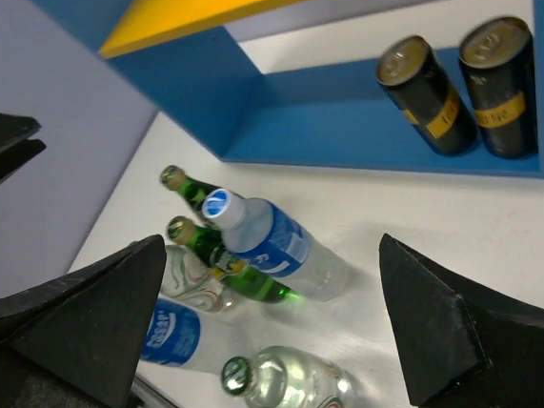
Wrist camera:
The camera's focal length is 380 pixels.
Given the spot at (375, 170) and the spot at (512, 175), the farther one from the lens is the spot at (375, 170).
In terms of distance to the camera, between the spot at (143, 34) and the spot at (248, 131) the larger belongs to the spot at (248, 131).
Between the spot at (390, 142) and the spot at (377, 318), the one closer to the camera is the spot at (377, 318).
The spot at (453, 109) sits 37.6 cm from the camera.
